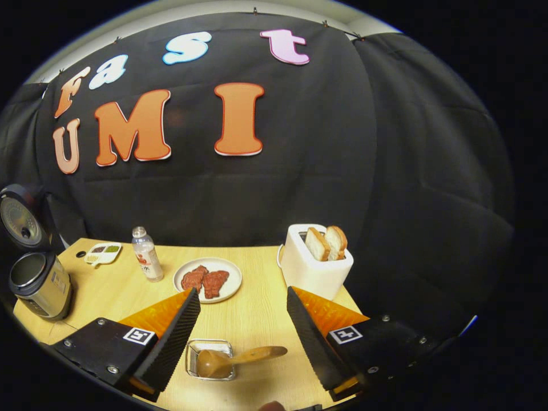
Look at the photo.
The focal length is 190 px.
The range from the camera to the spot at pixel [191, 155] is 0.553m.
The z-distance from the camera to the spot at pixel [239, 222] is 0.676m.
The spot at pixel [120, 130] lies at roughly 0.443m from the camera.
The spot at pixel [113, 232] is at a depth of 0.590m.
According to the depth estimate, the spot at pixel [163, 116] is 0.475m from the camera.
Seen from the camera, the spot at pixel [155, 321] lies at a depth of 0.069m.
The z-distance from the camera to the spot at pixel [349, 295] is 0.435m.
